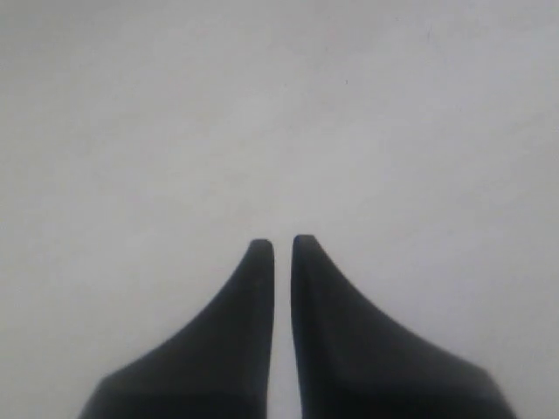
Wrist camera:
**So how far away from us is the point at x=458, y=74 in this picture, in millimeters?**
approx. 365 millimeters

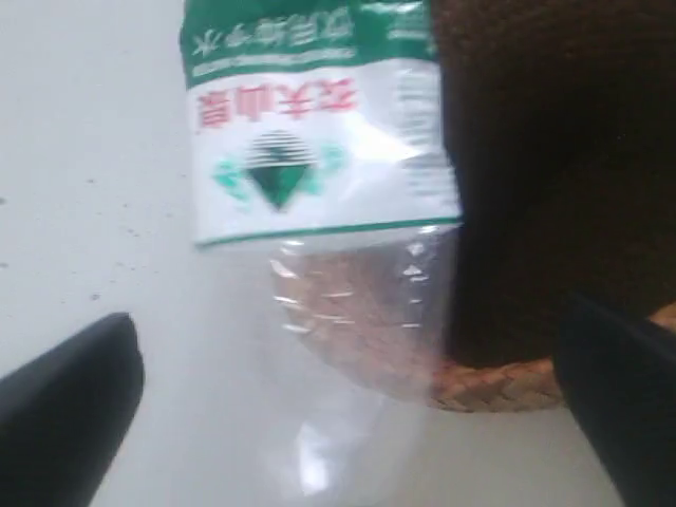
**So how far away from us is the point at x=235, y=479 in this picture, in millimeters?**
approx. 365 millimeters

